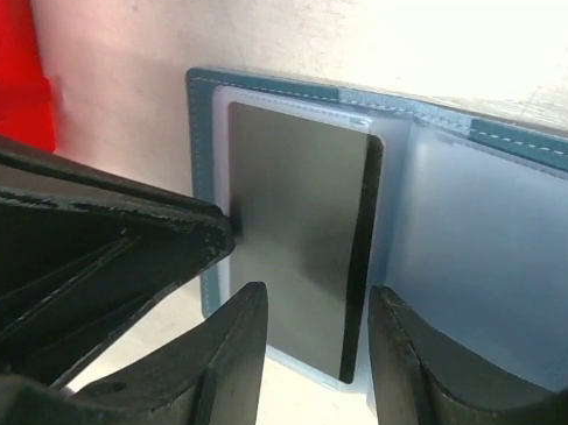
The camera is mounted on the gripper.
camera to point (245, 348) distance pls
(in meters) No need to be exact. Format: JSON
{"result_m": 0.11}
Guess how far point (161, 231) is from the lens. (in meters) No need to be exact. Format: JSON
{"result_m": 0.15}
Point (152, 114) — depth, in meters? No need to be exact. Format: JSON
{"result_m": 0.20}
